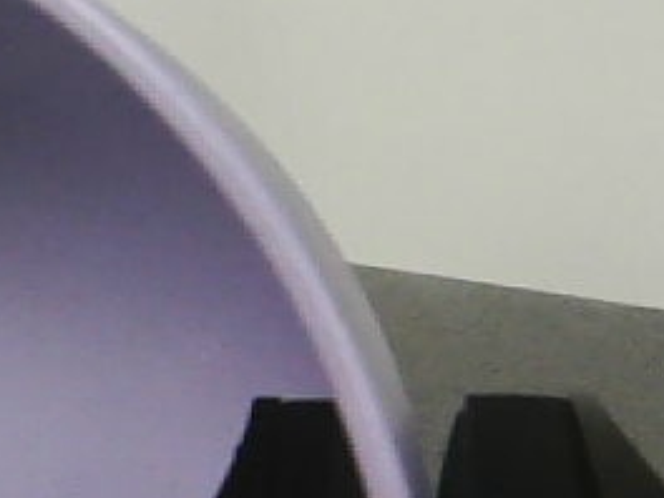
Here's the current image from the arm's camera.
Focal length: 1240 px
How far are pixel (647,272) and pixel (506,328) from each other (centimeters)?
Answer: Approximately 9.0 cm
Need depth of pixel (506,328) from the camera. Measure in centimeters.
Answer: Approximately 68.2 cm
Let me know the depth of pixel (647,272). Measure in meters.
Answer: Approximately 0.700 m
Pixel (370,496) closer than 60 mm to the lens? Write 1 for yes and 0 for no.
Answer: 0
